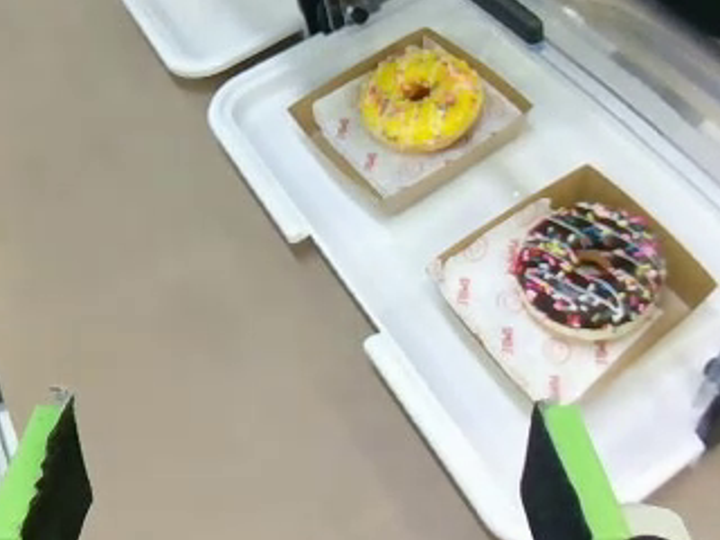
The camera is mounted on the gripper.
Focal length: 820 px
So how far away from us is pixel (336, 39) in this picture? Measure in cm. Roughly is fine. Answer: Close to 68 centimetres.
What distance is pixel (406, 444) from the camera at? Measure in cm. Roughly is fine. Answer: Somewhere near 50 centimetres.
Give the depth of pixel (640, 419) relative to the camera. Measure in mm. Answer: About 458 millimetres from the camera.
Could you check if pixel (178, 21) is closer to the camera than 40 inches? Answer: yep
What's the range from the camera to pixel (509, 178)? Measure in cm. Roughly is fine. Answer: The camera is 58 centimetres from pixel (509, 178).
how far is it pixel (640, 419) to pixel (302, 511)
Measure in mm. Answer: Roughly 208 millimetres.
